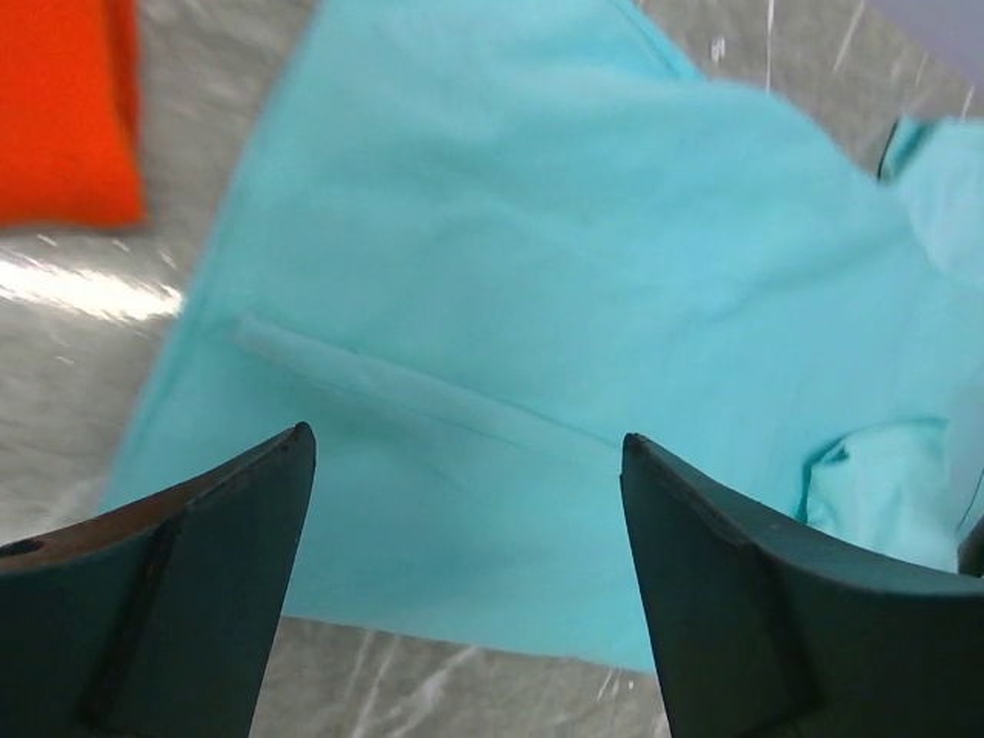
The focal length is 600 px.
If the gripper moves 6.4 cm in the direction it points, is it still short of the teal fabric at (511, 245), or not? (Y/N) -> Y
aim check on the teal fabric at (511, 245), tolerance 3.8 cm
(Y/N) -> N
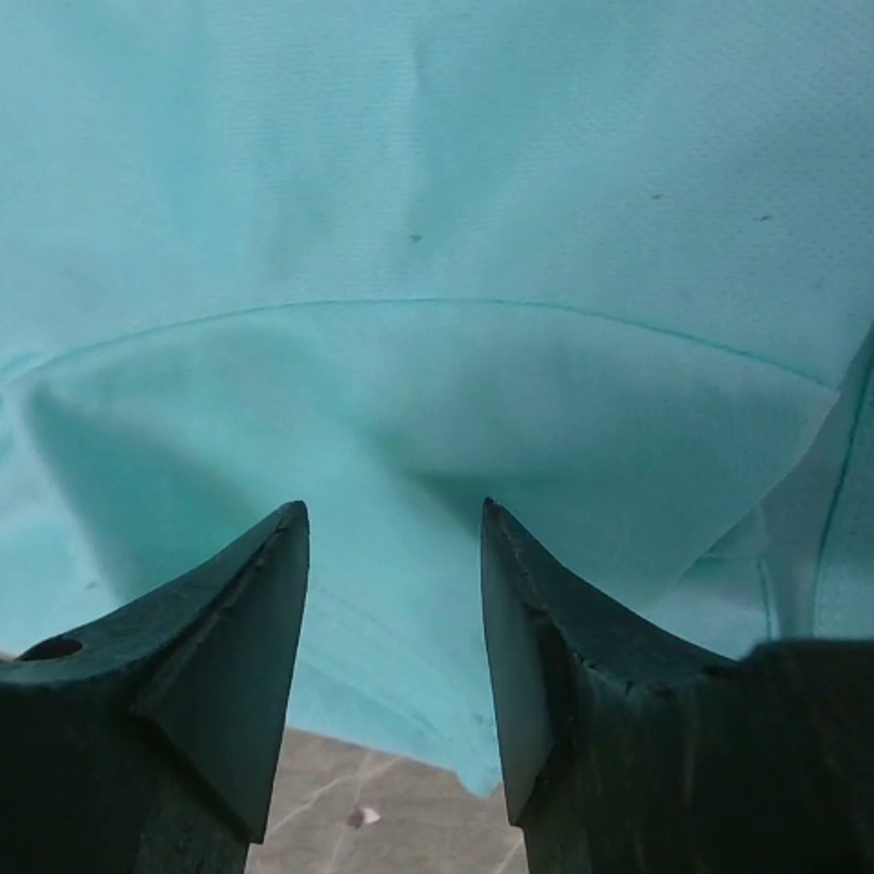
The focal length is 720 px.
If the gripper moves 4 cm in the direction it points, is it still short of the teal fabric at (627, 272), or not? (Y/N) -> N
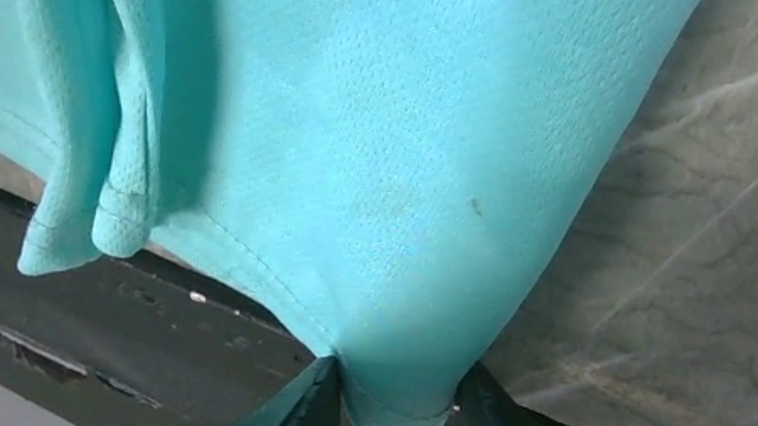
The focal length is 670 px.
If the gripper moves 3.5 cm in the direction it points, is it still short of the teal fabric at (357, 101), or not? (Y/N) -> N
